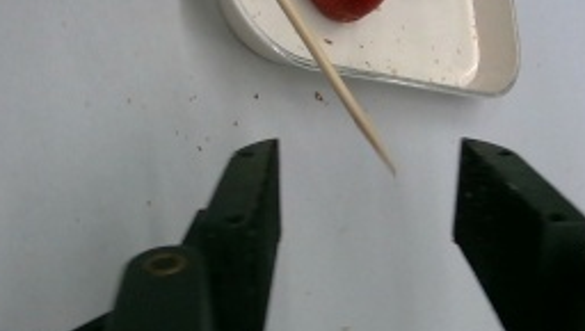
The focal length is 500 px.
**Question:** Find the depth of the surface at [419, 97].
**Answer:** 0.204 m

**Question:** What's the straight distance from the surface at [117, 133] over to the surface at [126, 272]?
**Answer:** 0.074 m

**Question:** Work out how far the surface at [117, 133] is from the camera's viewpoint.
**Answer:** 0.134 m

